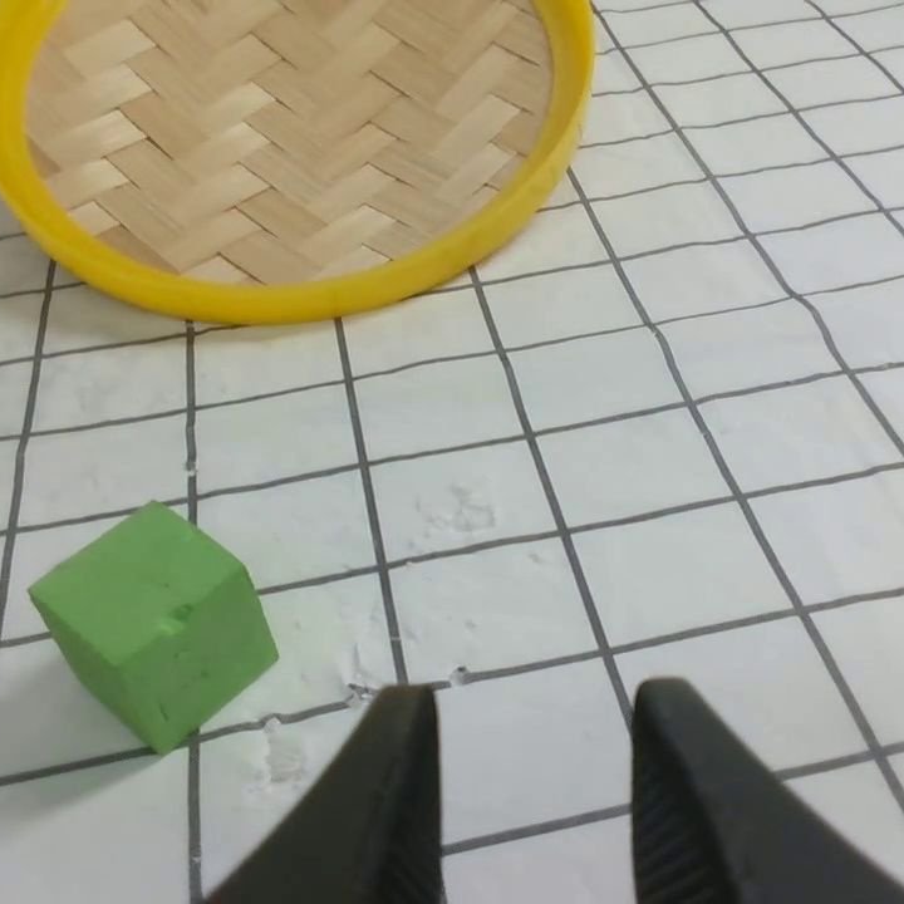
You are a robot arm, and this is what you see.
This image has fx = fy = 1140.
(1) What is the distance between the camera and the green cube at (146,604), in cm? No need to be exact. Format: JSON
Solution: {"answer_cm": 23}
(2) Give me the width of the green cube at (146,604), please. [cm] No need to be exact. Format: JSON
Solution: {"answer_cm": 4}
